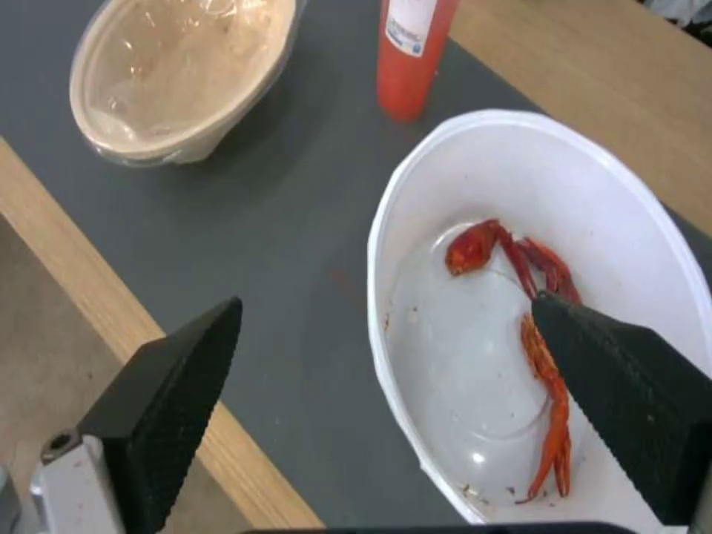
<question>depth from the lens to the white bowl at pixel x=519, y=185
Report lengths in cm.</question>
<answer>About 31.0 cm</answer>
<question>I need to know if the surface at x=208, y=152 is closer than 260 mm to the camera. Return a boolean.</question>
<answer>False</answer>
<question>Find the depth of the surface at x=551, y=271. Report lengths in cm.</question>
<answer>About 31.5 cm</answer>
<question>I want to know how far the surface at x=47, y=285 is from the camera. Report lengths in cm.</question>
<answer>About 109.9 cm</answer>
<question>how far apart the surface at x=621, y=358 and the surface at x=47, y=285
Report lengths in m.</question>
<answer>About 1.436 m</answer>
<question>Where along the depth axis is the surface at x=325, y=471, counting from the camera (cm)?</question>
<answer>About 26.9 cm</answer>
